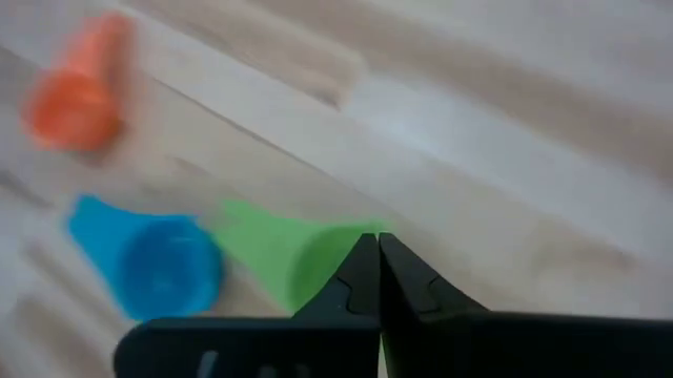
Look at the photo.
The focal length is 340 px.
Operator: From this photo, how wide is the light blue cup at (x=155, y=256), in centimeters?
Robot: 8.4 cm
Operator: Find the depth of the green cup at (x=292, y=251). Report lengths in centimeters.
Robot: 22.5 cm
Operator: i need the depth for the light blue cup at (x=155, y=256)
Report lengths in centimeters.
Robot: 21.5 cm
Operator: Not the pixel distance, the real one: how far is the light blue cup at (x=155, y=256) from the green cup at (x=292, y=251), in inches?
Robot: 3.4 in
